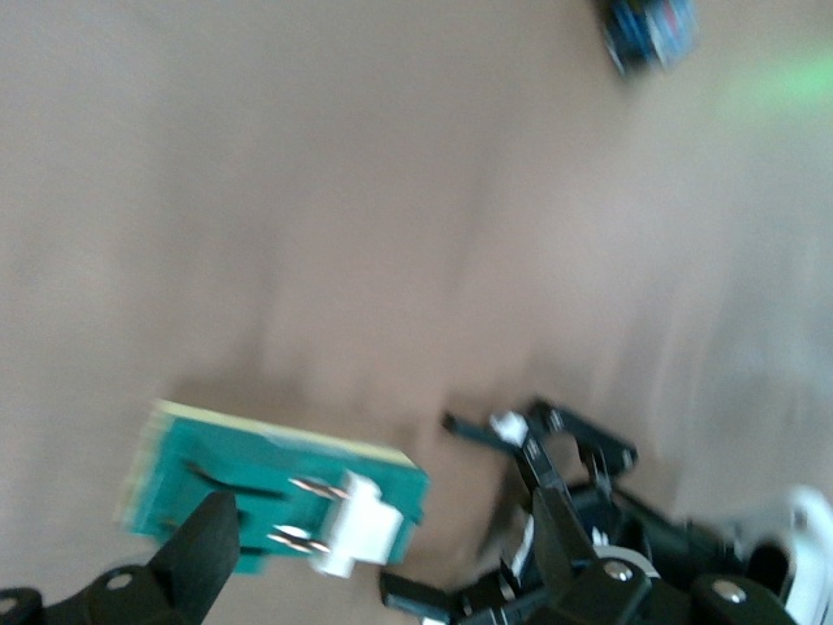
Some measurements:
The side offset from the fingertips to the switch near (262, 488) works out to 1.8 in left.
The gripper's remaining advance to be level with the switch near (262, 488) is 0.5 in.
